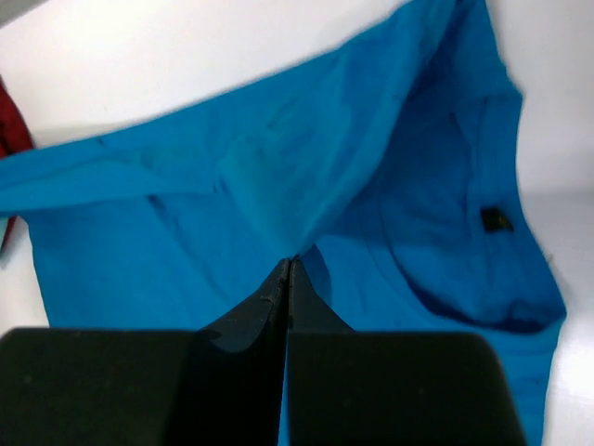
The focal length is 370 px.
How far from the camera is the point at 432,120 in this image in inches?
9.61

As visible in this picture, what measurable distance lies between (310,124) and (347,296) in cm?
13.5

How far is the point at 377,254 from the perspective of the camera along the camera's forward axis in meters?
0.274

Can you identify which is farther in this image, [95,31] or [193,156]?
[95,31]

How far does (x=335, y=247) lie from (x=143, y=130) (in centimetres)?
24.0

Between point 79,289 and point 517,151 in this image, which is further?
point 79,289

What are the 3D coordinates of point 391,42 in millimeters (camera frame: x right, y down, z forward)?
(56, -117, 238)

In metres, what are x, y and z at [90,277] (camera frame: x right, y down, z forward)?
(-0.274, 0.073, 0.461)

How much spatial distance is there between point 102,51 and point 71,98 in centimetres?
8.0

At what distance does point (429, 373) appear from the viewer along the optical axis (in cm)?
3.2

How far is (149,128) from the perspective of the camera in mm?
372

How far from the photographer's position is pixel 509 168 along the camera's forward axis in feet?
0.744

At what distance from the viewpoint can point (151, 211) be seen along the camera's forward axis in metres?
0.385

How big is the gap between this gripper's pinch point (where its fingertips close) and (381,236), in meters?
0.137

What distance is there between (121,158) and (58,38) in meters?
0.188

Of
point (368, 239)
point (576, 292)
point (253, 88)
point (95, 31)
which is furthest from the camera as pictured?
point (95, 31)

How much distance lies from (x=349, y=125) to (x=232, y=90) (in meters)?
0.133

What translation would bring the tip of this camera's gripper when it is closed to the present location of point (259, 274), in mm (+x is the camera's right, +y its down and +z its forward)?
(-36, 30, 183)

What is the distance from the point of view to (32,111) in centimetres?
47.4

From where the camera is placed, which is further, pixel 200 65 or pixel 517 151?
pixel 200 65

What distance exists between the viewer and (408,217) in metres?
0.260

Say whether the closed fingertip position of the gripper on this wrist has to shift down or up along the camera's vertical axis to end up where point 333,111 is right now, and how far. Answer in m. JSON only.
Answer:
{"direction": "up", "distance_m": 0.095}

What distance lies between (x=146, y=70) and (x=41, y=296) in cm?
38.8

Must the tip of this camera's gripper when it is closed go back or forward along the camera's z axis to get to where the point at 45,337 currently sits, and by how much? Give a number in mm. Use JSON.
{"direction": "back", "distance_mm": 115}

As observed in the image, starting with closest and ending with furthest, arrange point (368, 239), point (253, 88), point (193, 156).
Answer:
1. point (368, 239)
2. point (253, 88)
3. point (193, 156)

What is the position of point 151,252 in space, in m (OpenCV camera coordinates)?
(-0.169, 0.035, 0.399)

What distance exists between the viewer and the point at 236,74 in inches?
12.41
